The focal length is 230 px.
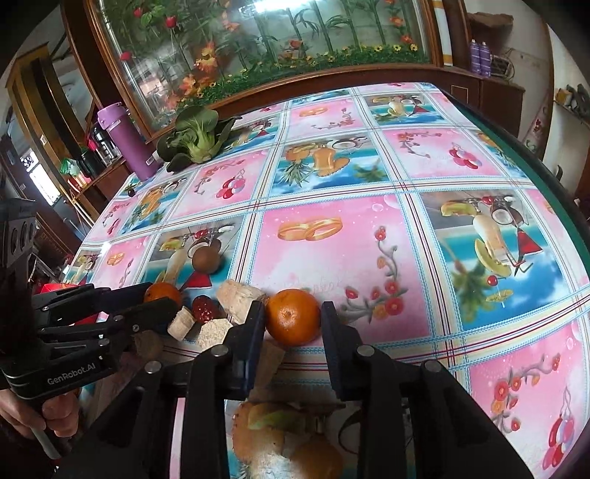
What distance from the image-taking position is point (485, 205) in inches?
5.83

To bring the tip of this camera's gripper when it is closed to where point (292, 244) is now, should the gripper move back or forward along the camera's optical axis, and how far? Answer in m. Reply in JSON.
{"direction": "forward", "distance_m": 0.054}

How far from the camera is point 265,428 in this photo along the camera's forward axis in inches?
3.91

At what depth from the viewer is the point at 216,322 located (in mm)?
138

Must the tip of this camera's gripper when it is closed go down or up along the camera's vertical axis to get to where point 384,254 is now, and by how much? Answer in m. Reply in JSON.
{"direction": "up", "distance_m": 0.033}

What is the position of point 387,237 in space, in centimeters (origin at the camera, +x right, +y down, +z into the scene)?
(7.1, -0.9, 16.1)

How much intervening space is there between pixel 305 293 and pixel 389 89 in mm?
450

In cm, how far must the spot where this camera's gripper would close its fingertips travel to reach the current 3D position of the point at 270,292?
3.5

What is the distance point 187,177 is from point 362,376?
0.387m

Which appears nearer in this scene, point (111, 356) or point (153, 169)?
point (111, 356)

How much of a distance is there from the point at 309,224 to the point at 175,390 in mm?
158

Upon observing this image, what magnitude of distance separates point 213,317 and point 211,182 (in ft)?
0.725

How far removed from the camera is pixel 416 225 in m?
0.159

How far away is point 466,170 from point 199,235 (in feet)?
0.979

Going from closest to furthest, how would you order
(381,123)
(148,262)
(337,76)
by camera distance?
(148,262)
(381,123)
(337,76)

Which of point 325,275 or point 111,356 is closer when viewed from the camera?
point 111,356

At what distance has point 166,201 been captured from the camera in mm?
317

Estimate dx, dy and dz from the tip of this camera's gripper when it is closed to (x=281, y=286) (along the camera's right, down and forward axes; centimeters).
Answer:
(-0.8, -1.0, 3.1)

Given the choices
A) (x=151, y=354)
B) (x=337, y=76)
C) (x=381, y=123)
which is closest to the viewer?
(x=151, y=354)

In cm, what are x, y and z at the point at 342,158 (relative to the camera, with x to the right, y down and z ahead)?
(5.9, -10.5, 24.5)

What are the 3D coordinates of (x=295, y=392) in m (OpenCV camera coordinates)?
(0.002, 0.082, 0.111)

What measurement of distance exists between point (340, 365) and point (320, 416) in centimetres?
5.5

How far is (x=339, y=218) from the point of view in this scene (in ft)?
0.609

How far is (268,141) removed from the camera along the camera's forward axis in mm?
339

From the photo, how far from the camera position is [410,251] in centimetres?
14.8

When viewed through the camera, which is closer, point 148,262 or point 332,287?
point 332,287

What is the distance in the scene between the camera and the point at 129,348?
0.514 ft
